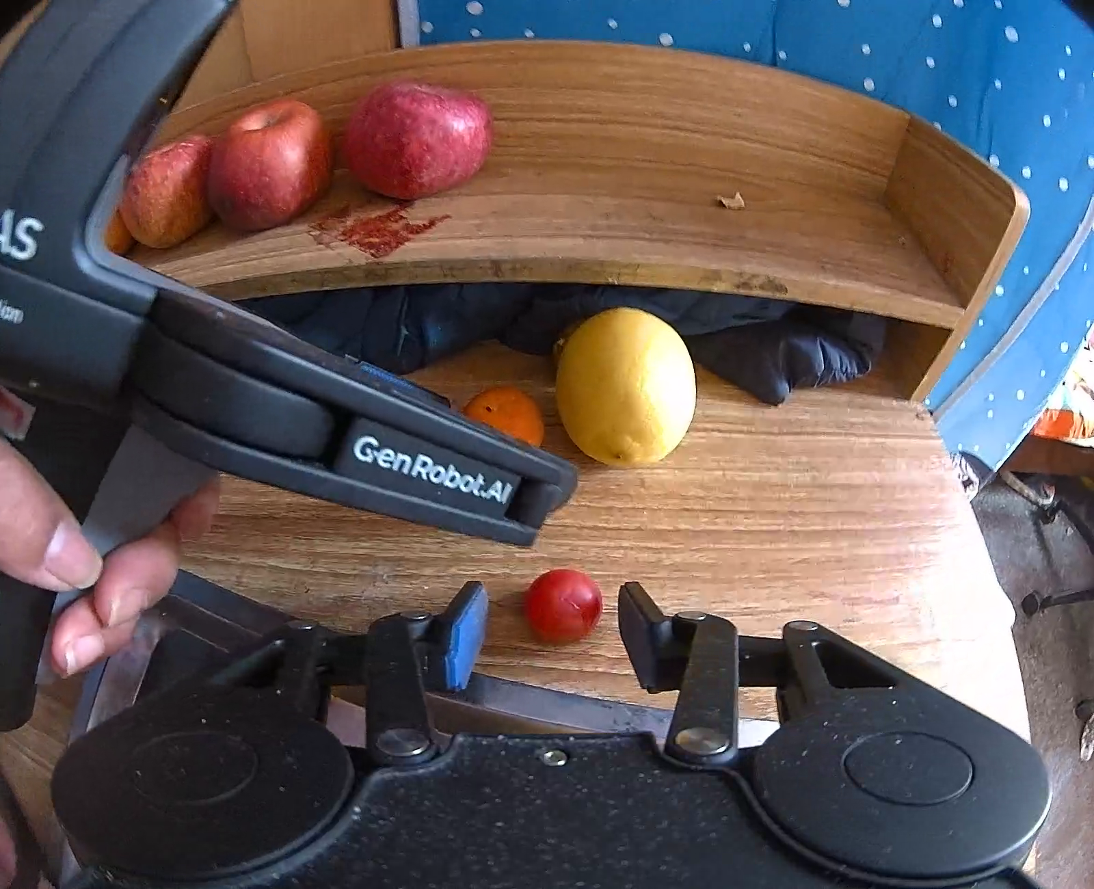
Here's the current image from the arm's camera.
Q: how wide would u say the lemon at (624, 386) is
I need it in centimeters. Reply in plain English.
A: A gripper closing on the lemon at (624, 386) needs an opening of about 5.3 centimeters.
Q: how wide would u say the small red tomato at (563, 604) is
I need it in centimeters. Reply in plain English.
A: A gripper closing on the small red tomato at (563, 604) needs an opening of about 2.6 centimeters.
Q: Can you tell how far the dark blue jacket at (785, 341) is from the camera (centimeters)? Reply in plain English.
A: The camera sees the dark blue jacket at (785, 341) at a depth of 21.5 centimeters.
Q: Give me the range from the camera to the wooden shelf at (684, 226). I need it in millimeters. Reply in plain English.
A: The distance from the camera to the wooden shelf at (684, 226) is 198 millimeters.
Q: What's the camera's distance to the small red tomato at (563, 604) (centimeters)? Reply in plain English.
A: The depth of the small red tomato at (563, 604) is 16.0 centimeters.
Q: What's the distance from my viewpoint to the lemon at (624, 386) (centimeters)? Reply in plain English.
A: The camera is separated from the lemon at (624, 386) by 17.5 centimeters.
